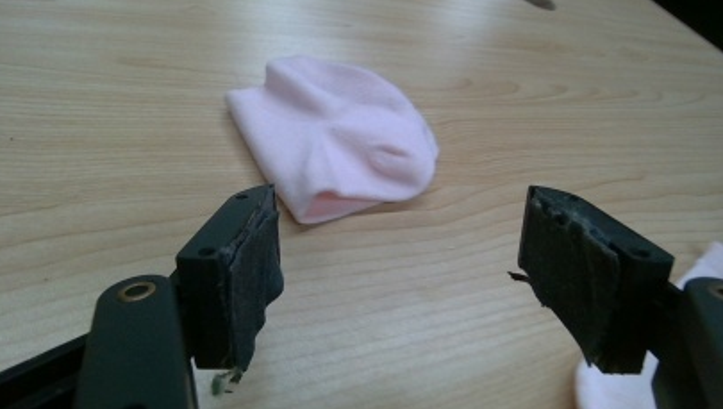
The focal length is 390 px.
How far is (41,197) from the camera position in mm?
141

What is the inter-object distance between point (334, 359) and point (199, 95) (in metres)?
0.144

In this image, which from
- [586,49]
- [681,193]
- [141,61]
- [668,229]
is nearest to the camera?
[141,61]

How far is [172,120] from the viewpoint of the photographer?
0.180 meters

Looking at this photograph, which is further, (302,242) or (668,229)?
(668,229)

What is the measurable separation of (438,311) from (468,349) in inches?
0.69

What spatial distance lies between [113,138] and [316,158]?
88 millimetres

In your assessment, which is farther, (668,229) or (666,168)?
(666,168)

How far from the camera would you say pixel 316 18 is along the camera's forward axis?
0.273m

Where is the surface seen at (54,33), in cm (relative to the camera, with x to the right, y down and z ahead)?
(-15.6, -8.7, 19.6)

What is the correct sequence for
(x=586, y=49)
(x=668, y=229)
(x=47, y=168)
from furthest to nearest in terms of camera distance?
1. (x=586, y=49)
2. (x=668, y=229)
3. (x=47, y=168)

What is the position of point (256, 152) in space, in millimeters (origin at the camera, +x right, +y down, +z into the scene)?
(-47, -23, 172)

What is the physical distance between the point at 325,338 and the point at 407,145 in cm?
9.6

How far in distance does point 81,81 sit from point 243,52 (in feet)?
0.274

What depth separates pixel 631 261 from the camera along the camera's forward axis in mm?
67

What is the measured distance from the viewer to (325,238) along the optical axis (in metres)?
0.161

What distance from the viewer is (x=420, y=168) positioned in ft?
0.593

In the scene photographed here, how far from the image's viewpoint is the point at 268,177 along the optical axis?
0.167 metres

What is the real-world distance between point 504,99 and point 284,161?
17.8 cm

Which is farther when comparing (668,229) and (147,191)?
(668,229)

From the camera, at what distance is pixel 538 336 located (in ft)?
0.521

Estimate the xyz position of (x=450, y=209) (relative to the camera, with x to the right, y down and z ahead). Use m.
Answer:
(0.044, 0.003, 0.190)

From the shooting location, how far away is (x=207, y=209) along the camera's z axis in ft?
0.510
